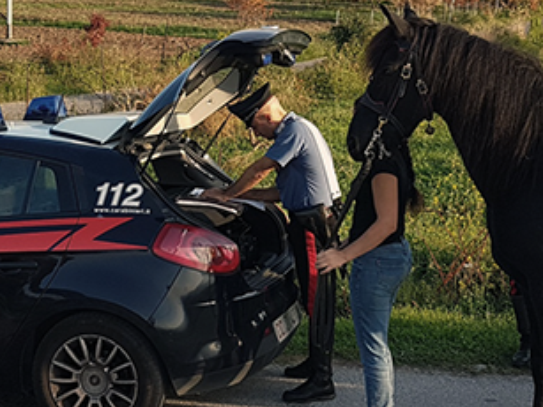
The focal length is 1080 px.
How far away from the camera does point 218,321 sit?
5.22 meters

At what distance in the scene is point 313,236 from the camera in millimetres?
5985

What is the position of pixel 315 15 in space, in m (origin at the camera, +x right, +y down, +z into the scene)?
(1.58, -6.84, 39.48)

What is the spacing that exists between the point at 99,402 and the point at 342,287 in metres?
3.28

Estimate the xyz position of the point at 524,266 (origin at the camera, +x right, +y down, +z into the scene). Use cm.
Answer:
(110, 27, 483)

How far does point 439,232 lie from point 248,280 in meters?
4.38

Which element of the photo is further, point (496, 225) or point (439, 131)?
point (439, 131)

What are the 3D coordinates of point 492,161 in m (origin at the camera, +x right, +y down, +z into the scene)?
(0.97, -0.18, 4.89)

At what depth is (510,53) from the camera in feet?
16.1

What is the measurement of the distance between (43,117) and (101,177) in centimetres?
124

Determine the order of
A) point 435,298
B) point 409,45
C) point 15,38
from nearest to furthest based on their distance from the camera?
1. point 409,45
2. point 435,298
3. point 15,38

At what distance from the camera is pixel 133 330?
17.0 ft

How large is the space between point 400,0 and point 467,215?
3232 centimetres

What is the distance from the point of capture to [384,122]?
488cm

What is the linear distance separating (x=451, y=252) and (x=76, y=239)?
463 cm

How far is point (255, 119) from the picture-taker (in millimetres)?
5932

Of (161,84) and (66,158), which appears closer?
(66,158)

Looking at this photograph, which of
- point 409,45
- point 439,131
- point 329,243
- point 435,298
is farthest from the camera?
point 439,131

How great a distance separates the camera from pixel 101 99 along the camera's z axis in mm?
19234

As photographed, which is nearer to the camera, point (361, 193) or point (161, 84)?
point (361, 193)

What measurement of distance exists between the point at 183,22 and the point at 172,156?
29.8 m

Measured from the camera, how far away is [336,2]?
45.8m

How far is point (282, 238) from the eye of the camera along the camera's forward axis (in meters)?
6.14
